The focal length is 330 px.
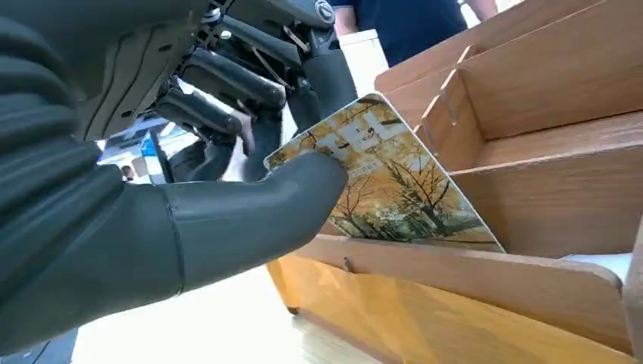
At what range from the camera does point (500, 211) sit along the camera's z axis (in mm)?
115

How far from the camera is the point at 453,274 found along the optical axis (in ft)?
0.323

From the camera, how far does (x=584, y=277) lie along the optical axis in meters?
0.068

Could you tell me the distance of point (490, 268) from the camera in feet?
0.283

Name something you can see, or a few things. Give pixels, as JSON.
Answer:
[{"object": "card", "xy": [395, 178]}, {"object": "wooden divider box", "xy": [546, 159]}]

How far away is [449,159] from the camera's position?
18.4 cm

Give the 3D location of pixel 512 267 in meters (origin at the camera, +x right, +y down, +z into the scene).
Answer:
(0.045, 0.020, 0.081)

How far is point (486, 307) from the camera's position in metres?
0.094

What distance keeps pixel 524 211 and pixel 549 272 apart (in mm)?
40

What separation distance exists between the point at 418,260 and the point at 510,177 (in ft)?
0.132

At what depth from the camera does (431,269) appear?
10.5 centimetres

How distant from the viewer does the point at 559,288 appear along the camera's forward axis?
0.073 metres

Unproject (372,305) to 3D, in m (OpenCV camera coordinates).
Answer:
(0.020, 0.054, 0.150)
